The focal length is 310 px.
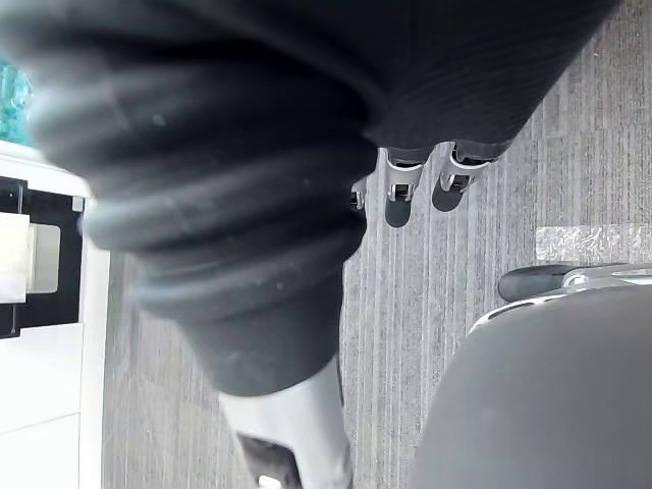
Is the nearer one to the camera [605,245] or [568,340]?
[568,340]

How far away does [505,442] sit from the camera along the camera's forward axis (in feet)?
0.223

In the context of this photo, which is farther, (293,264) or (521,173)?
(521,173)

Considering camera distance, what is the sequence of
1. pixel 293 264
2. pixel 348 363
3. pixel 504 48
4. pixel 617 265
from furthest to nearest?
1. pixel 348 363
2. pixel 617 265
3. pixel 504 48
4. pixel 293 264

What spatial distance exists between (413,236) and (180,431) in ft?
3.851

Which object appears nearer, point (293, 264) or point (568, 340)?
point (293, 264)

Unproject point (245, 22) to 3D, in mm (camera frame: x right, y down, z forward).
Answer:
(-10, -31, 40)

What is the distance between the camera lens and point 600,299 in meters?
0.092

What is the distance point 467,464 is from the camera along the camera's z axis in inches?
2.71

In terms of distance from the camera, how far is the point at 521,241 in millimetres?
544

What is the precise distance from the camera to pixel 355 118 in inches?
2.22

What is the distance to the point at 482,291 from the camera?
1.903 ft

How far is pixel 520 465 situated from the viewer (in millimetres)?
79

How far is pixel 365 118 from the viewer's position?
0.062 m

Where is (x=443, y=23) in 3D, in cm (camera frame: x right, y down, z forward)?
(2.6, -4.8, 6.3)

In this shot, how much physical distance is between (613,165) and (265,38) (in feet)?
2.135

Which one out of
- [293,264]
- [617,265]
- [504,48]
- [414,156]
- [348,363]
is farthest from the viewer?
[348,363]

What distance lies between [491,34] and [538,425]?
0.288 ft

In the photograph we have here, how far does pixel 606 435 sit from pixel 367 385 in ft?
2.269

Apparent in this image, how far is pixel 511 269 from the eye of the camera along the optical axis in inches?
21.79

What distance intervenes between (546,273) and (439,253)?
177 mm

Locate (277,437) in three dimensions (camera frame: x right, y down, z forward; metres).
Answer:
(-0.008, 0.036, 0.062)

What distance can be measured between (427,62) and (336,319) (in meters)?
0.065
